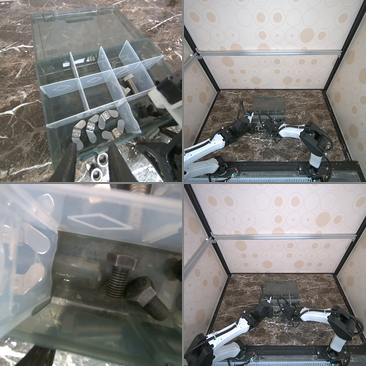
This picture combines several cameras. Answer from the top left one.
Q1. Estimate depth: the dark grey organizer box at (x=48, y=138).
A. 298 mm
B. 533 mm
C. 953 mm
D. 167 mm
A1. D

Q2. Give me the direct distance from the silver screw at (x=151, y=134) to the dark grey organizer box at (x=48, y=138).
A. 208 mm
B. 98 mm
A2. A

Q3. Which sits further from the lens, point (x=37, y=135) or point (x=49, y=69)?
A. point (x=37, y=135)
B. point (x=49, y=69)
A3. B

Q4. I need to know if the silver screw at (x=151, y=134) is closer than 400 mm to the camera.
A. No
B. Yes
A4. B

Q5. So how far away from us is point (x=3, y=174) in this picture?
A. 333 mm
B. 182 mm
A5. B

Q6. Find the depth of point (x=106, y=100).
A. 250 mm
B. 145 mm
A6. A

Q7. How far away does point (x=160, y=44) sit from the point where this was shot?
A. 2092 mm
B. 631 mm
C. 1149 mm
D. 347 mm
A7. D

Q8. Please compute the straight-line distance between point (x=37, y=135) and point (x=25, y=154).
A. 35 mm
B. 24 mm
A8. A

